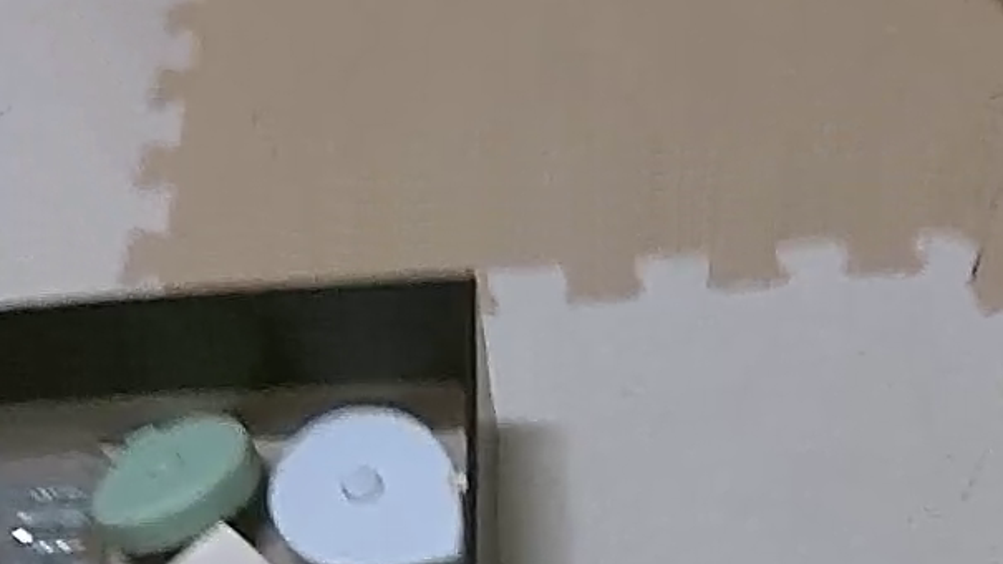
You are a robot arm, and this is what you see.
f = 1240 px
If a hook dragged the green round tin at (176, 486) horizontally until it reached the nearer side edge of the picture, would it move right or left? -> Left
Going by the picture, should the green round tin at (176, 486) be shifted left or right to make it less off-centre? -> Right
